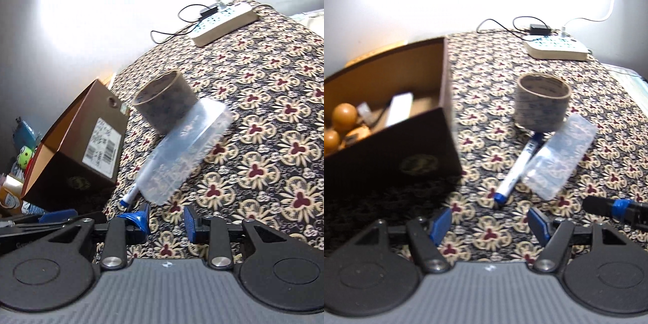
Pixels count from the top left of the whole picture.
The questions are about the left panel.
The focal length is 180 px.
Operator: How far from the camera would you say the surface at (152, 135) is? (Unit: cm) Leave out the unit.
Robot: 30.9
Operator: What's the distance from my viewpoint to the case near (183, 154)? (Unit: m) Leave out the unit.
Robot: 0.208
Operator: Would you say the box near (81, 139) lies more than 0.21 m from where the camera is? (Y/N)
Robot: Y.
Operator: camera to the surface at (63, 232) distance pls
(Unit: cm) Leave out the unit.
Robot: 7.3
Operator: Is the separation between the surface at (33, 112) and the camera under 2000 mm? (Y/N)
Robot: Y.
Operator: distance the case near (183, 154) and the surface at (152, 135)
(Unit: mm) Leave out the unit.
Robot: 115
